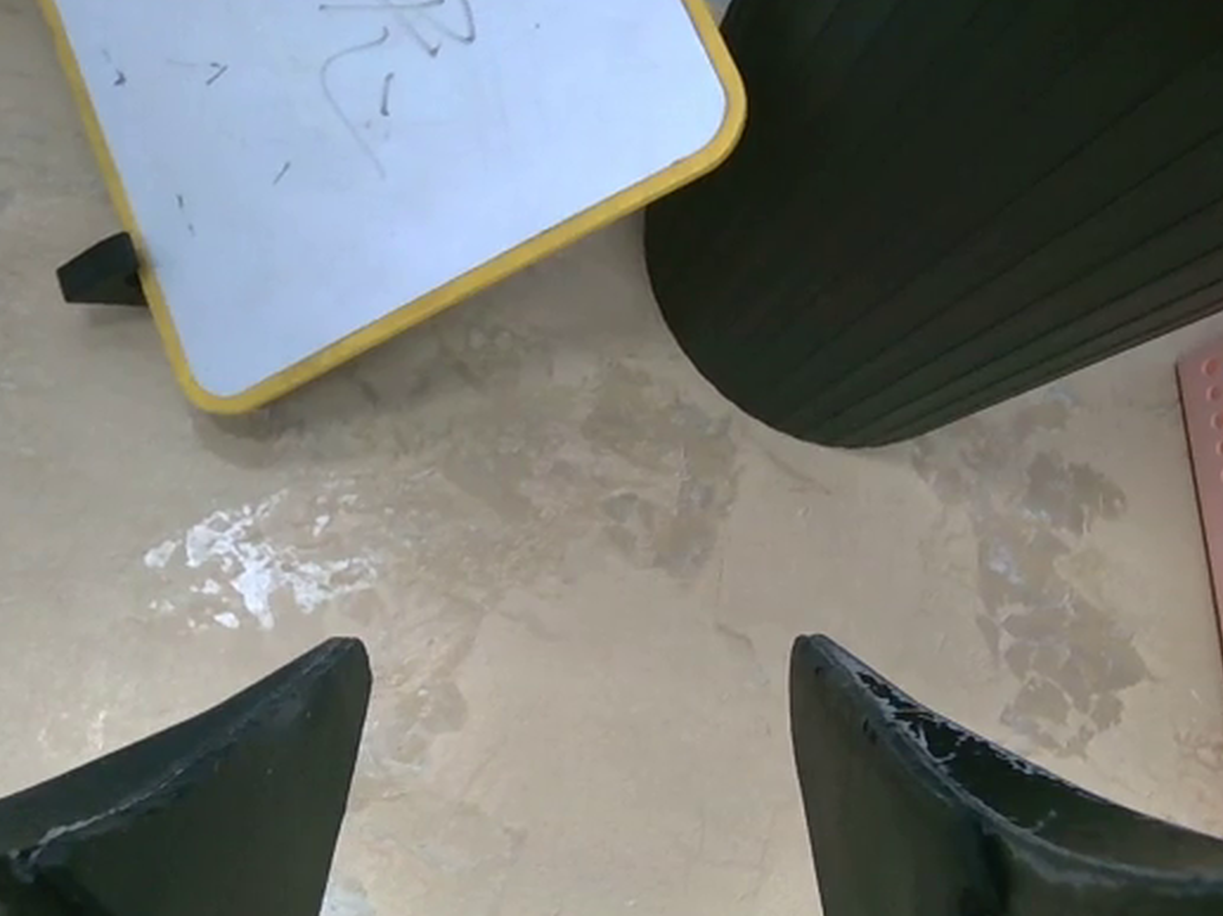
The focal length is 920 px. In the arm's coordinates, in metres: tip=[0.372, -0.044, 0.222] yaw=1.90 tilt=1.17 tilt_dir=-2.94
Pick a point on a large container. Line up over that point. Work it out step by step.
Large container: at (1037, 145)
Where the gripper would land: (429, 738)
Offset right in the image ≈ 0.122 m
Offset up in the image ≈ 0.137 m
Image right, in the arm's axes = (cos(yaw), sin(yaw)) = (cos(1.90), sin(1.90)) = (-0.323, 0.946)
Image up, in the arm's axes = (-sin(yaw), cos(yaw)) = (-0.946, -0.323)
Move = offset right * image right + offset up * image up = 0.122 * (-0.323, 0.946) + 0.137 * (-0.946, -0.323) = (-0.169, 0.071) m
New position = tip + move = (0.372, -0.044) + (-0.169, 0.071) = (0.203, 0.027) m
Distance to move = sqrt((-0.169)^2 + 0.071^2) = 0.183 m
Lined up before the move (within 0.02 m)? 0.183 >= 0.02, so no
